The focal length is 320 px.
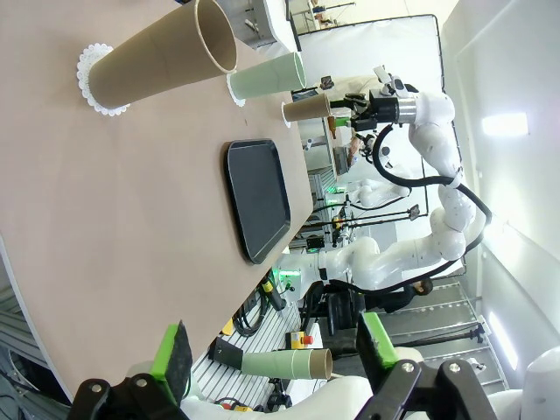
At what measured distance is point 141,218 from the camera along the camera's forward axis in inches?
14.41

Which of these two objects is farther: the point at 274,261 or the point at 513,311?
the point at 513,311

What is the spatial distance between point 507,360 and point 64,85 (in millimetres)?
4565

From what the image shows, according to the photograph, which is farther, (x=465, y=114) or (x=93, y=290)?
(x=465, y=114)

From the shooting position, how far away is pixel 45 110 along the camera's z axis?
0.237 metres

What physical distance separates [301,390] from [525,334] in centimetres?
314.8

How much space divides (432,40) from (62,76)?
3.301 m

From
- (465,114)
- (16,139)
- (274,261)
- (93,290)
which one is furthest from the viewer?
(465,114)

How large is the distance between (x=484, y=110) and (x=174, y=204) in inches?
154.61

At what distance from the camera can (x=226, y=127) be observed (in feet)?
2.042

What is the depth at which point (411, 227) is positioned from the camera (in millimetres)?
2806

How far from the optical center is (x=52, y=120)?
24.4 cm

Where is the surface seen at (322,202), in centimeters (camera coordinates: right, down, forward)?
(35.6, -10.1, 263.3)

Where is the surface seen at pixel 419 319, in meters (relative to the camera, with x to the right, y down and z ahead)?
(1.971, 1.485, 4.011)

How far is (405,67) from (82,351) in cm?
327.8

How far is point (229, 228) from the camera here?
58.8 centimetres

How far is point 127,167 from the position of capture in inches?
13.77

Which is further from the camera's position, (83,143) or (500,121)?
(500,121)

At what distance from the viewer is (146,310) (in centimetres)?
35.0

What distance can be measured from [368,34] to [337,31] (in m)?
0.306

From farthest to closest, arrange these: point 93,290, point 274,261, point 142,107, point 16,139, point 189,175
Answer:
point 274,261
point 189,175
point 142,107
point 93,290
point 16,139

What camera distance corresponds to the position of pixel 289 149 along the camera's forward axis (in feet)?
3.493

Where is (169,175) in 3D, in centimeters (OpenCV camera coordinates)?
(-15.8, -5.6, 43.1)
